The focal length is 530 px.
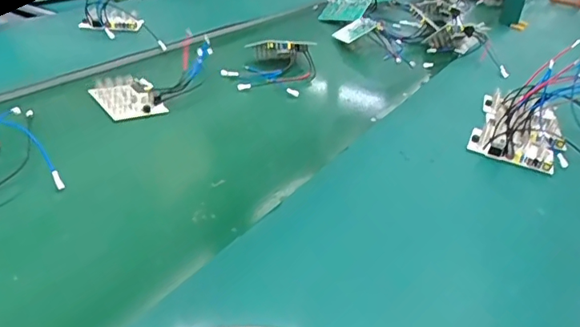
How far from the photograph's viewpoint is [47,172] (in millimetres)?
645

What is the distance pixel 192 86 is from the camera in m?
0.926

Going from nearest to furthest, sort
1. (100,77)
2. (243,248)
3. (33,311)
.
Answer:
(33,311) → (243,248) → (100,77)

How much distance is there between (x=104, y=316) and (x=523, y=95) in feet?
2.447

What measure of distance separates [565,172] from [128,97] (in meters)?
0.680

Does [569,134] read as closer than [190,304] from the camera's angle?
No

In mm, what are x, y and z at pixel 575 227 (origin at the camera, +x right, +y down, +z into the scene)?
(352, 79, 650)

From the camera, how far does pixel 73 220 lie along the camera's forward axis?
0.570 meters

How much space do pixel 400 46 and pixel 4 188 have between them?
0.928m

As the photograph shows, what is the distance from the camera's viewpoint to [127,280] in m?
0.536

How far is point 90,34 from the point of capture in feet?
3.570

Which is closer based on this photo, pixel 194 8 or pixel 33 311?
pixel 33 311

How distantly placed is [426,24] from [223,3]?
557 millimetres

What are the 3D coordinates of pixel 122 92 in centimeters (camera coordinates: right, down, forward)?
(-27.3, -11.6, 86.1)

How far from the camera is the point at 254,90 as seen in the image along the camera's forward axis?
3.175 feet

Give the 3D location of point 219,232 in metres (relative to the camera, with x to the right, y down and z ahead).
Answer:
(-0.081, 0.078, 0.600)

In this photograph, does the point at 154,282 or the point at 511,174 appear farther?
the point at 511,174

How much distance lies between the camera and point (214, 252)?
1.915ft

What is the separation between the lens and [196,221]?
60.3cm

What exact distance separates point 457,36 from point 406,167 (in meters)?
0.628

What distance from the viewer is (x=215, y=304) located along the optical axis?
0.570 m

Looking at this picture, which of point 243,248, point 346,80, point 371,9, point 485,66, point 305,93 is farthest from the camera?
point 371,9

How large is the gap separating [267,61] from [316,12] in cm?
49.8
